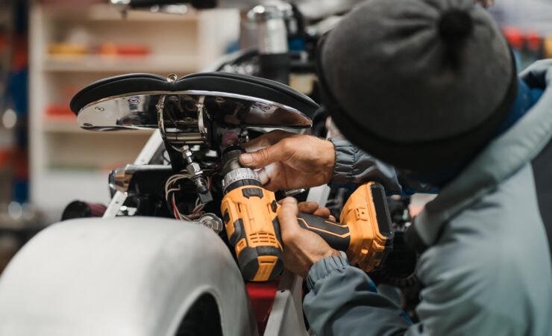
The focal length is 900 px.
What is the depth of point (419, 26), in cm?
84.9
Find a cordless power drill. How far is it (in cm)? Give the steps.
Location: (265, 225)
Edge pixels: (222, 212), (392, 236)
Size in pixels = sqrt((392 - 222)**2 + (236 - 212)**2) = 172 px
True size ~ 20.9 cm
Depth = focal length * true size / size in pixels = 900 * 20.9 / 172 = 109.4 cm
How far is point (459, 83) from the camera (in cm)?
84.4
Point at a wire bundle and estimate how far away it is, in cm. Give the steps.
Location: (172, 200)
Edge pixels: (171, 176), (195, 219)
Size in pixels = sqrt((195 - 171)**2 + (219 - 176)**2) = 49 px
True size ~ 6.3 cm
Depth = focal length * true size / size in pixels = 900 * 6.3 / 49 = 115.7 cm
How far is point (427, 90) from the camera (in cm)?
84.6
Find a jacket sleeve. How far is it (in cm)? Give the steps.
Location: (370, 171)
Edge pixels: (336, 157), (435, 192)
Size in pixels = sqrt((435 - 336)**2 + (192 - 157)**2) = 105 px
True size ~ 14.4 cm
Depth = focal length * true size / size in pixels = 900 * 14.4 / 105 = 123.4 cm
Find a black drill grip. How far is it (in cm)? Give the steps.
Location: (327, 230)
Edge pixels: (298, 216), (350, 243)
Size in pixels = sqrt((350 - 298)**2 + (243 - 216)**2) = 59 px
True size ~ 7.3 cm
Depth = focal length * true size / size in pixels = 900 * 7.3 / 59 = 111.4 cm
